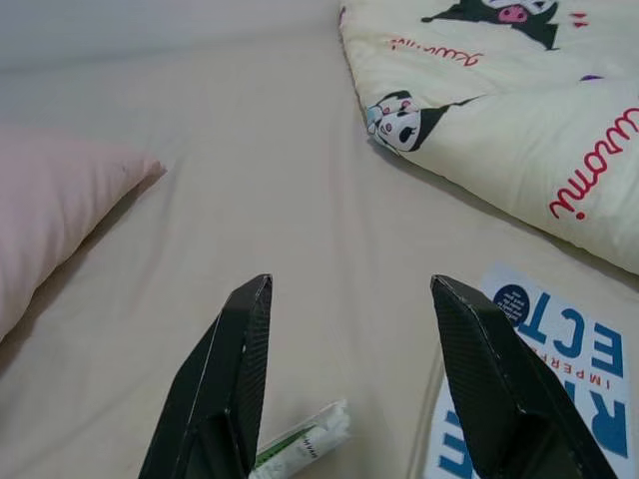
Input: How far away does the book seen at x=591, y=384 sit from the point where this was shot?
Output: 0.333 m
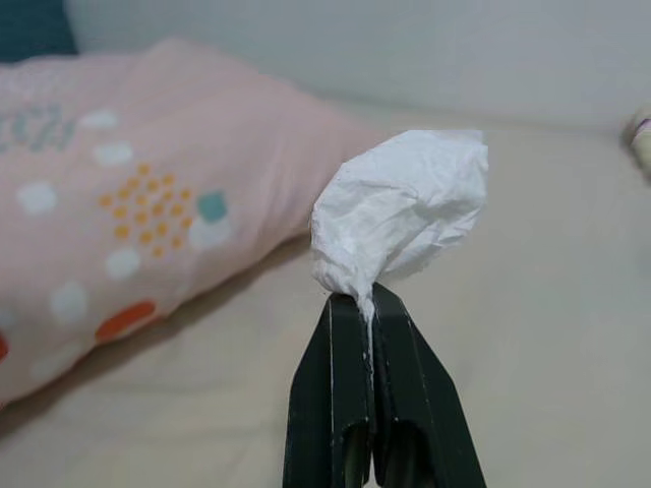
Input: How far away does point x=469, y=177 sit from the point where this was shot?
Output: 0.118 m
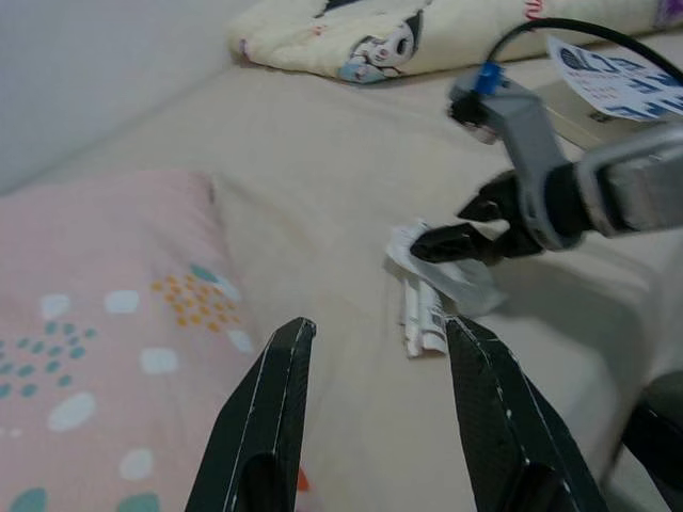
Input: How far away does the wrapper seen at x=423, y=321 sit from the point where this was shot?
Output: 0.359 m
